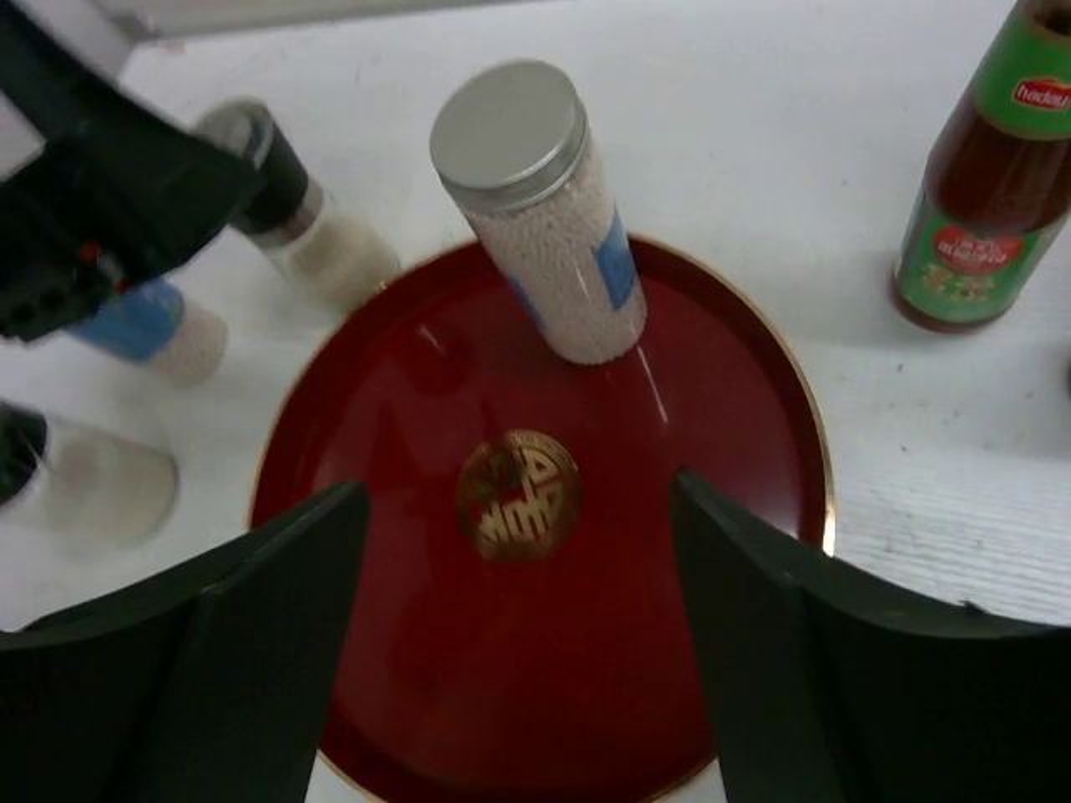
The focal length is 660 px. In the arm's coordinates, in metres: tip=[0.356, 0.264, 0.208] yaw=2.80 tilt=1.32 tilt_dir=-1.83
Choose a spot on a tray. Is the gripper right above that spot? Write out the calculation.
Tray: at (519, 664)
Spot straight below the gripper: (654, 604)
Gap right in the picture: about -0.066 m
Gap up in the picture: about -0.023 m
Picture right, in the arm's axes = (cos(yaw), sin(yaw)) = (cos(2.80), sin(2.80)) = (-0.942, 0.335)
Picture up, in the arm's axes = (-sin(yaw), cos(yaw)) = (-0.335, -0.942)
Move = gap right * picture right + gap up * picture up = -0.066 * (-0.942, 0.335) + (-0.023) * (-0.335, -0.942) = (0.070, 0.000) m
New position = tip + move = (0.356, 0.264) + (0.070, 0.000) = (0.426, 0.264) m
Length of the move = sqrt(0.070^2 + 0.000^2) = 0.070 m
Lined up (within 0.02 m)? 0.070 >= 0.02, so no
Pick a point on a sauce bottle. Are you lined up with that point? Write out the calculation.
Sauce bottle: at (994, 199)
Spot straight below the gripper: (654, 604)
Gap right in the picture: about 0.145 m
Gap up in the picture: about 0.112 m
Picture right, in the arm's axes = (cos(yaw), sin(yaw)) = (cos(2.80), sin(2.80)) = (-0.942, 0.335)
Picture up, in the arm's axes = (-sin(yaw), cos(yaw)) = (-0.335, -0.942)
Move = gap right * picture right + gap up * picture up = 0.145 * (-0.942, 0.335) + 0.112 * (-0.335, -0.942) = (-0.174, -0.057) m
New position = tip + move = (0.356, 0.264) + (-0.174, -0.057) = (0.182, 0.207) m
Length of the move = sqrt((-0.174)^2 + (-0.057)^2) = 0.183 m
Lined up (within 0.02 m)? 0.183 >= 0.02, so no
